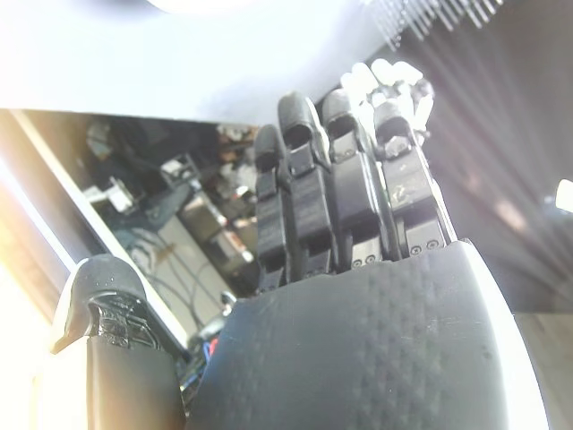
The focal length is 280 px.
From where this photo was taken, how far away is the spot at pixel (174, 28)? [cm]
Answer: 26.0 cm
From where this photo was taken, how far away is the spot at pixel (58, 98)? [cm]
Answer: 25.1 cm
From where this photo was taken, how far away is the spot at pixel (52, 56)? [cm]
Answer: 21.1 cm
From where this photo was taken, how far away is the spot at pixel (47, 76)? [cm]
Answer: 22.4 cm
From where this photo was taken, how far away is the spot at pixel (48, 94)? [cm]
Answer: 24.0 cm
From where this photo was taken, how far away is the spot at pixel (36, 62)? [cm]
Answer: 20.7 cm
